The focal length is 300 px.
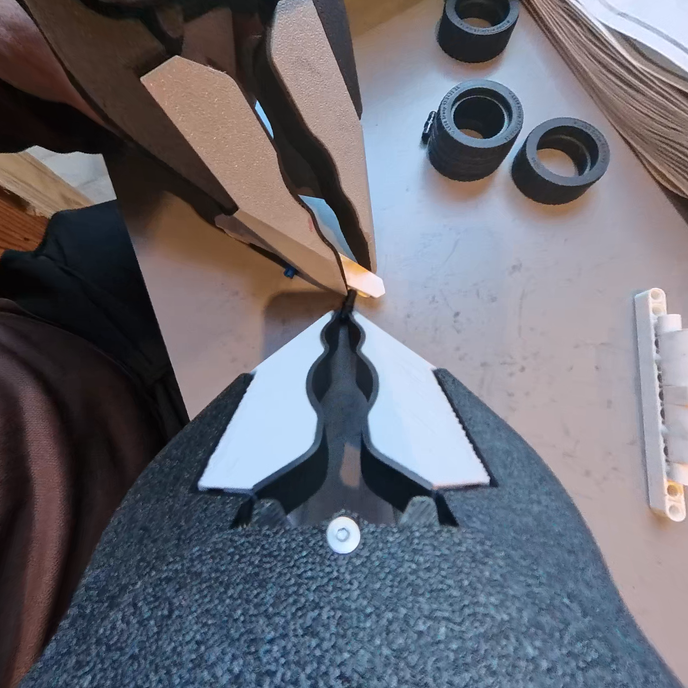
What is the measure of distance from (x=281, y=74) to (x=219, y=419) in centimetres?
11.6

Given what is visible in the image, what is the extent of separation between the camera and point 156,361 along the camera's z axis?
0.845ft

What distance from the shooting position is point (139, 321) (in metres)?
0.265

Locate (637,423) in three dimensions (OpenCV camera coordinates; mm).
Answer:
(138, 37, 137)

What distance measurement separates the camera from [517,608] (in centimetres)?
4.3

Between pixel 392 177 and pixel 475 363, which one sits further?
pixel 392 177

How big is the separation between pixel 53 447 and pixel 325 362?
171 millimetres

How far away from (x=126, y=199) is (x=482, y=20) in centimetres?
24.7

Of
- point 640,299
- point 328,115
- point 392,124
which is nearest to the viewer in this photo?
point 328,115

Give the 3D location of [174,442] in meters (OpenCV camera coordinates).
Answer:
(-0.042, 0.024, 0.073)

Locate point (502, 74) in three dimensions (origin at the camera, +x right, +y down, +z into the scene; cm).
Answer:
(9.6, -16.3, 18.0)

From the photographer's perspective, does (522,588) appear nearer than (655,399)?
Yes

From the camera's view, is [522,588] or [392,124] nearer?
[522,588]

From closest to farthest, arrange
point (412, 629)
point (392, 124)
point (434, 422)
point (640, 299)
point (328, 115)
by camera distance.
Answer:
point (412, 629)
point (434, 422)
point (328, 115)
point (640, 299)
point (392, 124)

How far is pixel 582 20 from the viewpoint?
0.538ft

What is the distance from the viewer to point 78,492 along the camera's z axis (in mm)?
165

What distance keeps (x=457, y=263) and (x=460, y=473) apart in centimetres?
12.2

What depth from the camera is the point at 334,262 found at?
13.2cm

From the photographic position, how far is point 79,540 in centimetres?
15.8

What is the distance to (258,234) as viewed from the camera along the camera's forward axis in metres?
0.116

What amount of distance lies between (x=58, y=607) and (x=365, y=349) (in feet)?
0.651

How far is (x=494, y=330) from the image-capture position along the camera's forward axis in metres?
0.150

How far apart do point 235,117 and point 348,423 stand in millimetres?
128
